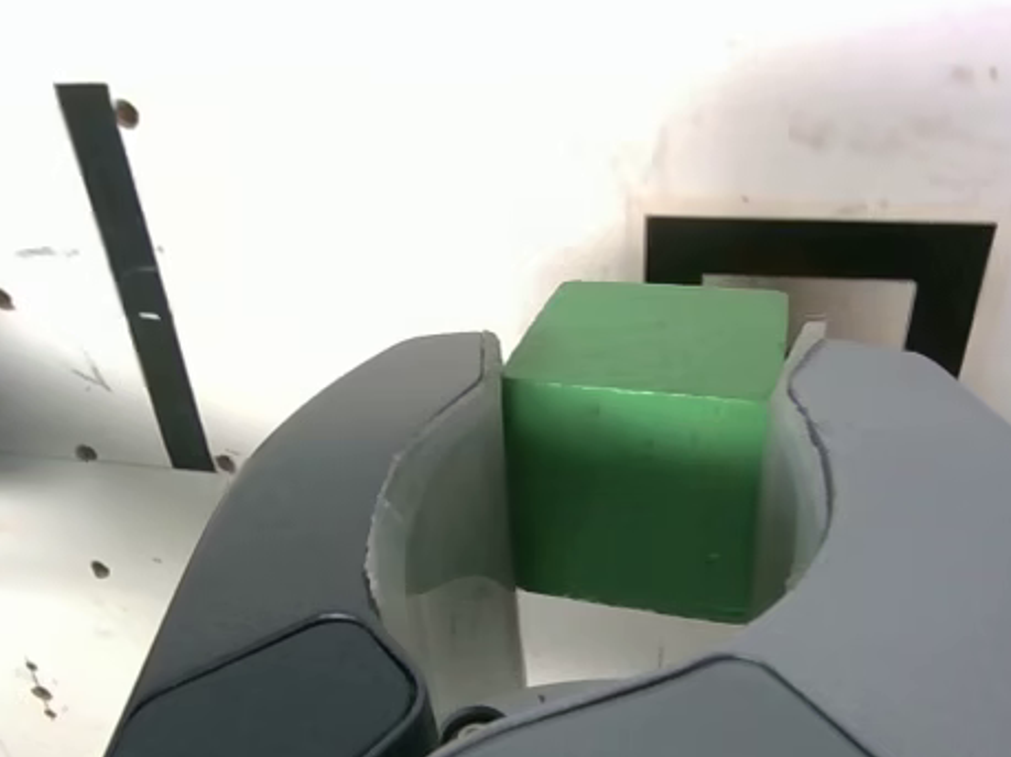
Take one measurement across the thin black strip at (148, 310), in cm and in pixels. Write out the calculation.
True size ≈ 14.8 cm
Opposite edges: (80, 84), (197, 470)
Size in pixels = √((197 − 80)² + (470 − 84)²) = 403 px
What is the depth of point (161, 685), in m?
0.072
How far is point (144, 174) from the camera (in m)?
0.287
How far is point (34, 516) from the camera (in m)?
0.387
